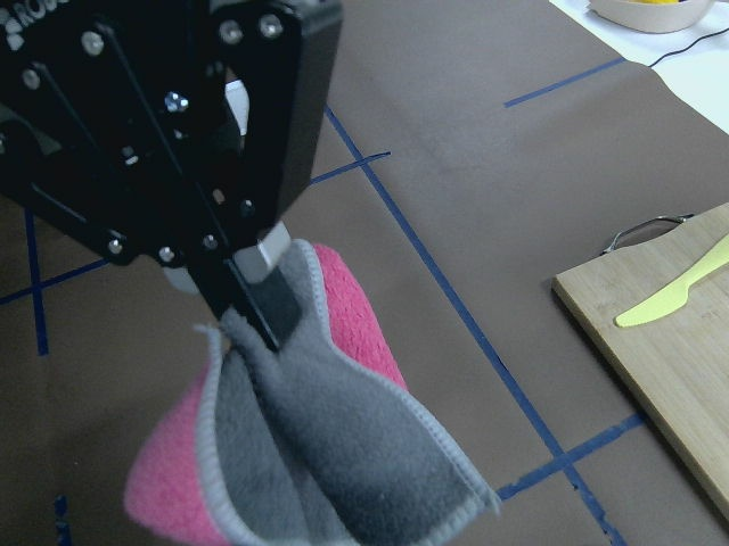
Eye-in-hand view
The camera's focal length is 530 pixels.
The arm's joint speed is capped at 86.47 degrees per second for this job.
How far off is the spot at pixel 234,406 from the spot at pixel 302,61 in inches?
4.3 inches

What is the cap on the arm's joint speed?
86.47 degrees per second

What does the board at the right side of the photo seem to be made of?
It seems to be made of wood or bamboo.

Of the spot at pixel 302,61 and the cloth at 342,454, which one is farther from the camera?
The cloth at 342,454

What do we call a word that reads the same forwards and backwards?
It is called a palindrome.

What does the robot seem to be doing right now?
It seems to be holding up a pink and grey cloth, perhaps to move it or wipe with it.

What distance separates the spot at pixel 262,230 from the cloth at 342,454 in inches?
3.0 inches

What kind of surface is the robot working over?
A brown surface marked with blue lines

